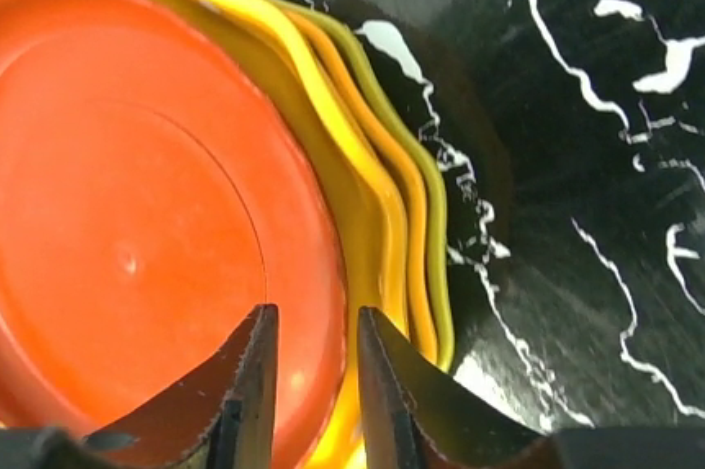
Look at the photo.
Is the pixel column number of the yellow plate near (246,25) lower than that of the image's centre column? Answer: Yes
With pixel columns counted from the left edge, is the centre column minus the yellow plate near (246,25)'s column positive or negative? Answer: Positive
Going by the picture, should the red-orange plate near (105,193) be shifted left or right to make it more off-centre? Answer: Left
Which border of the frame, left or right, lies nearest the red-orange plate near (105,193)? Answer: Left
